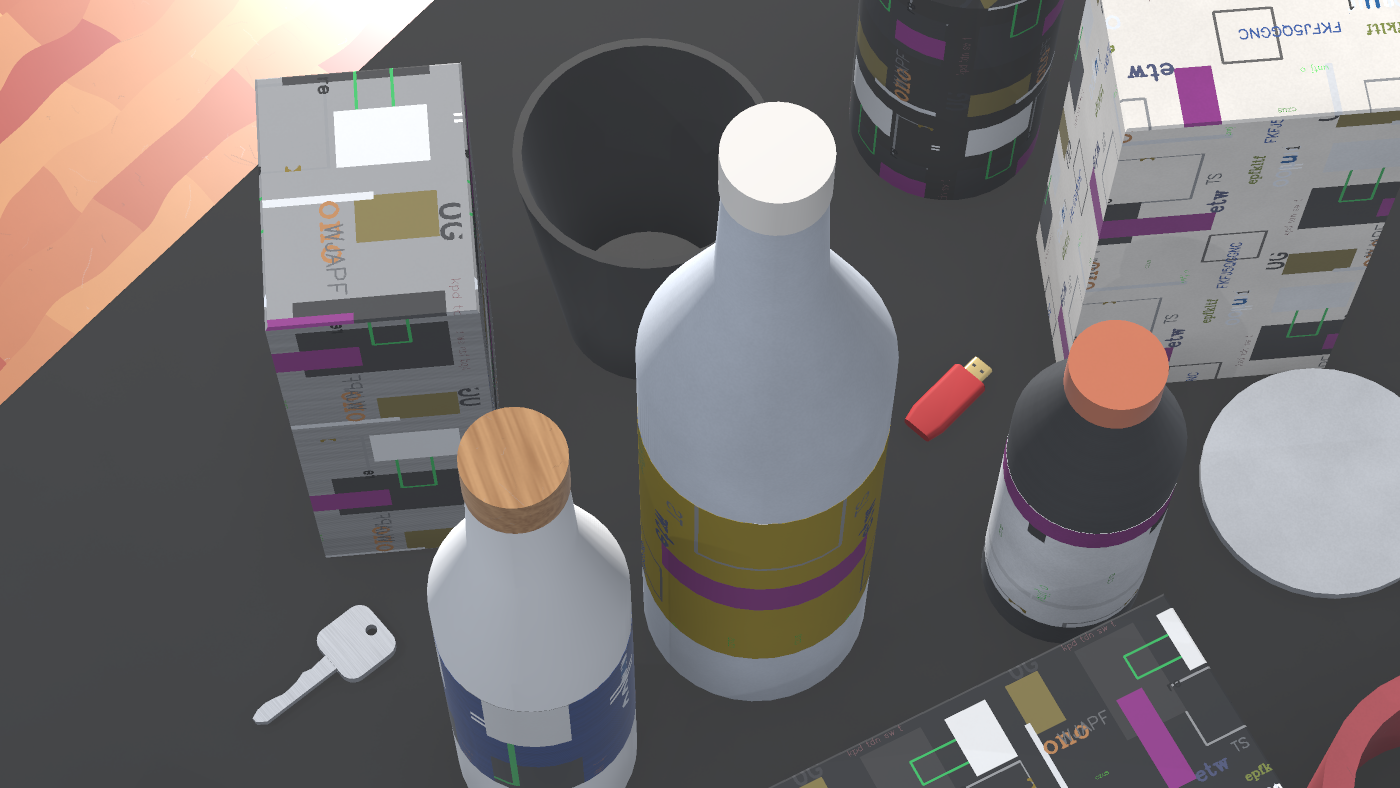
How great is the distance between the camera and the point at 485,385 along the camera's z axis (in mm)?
962

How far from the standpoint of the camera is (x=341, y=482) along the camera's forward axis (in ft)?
3.334

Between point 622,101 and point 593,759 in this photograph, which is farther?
point 622,101

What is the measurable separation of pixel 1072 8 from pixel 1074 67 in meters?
0.159

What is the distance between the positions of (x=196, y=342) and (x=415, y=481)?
5.12 inches

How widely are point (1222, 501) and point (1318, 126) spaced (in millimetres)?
177

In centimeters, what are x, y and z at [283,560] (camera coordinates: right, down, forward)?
(-14.3, 5.7, 107.1)

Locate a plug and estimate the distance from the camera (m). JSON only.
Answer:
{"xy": [948, 399], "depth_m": 1.092}

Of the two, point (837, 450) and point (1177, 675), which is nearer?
point (837, 450)

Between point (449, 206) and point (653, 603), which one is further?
point (653, 603)

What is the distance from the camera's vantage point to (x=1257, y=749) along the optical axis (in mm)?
948

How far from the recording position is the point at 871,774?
3.096 ft

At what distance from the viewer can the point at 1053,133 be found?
114.6 centimetres

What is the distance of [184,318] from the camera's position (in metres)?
1.111

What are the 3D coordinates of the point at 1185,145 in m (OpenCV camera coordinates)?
(0.148, -0.076, 0.949)

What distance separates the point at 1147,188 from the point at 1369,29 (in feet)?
0.271

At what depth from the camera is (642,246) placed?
1120 mm

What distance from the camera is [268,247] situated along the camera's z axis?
92.7cm

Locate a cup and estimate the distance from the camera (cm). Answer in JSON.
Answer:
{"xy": [624, 179], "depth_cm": 109.4}
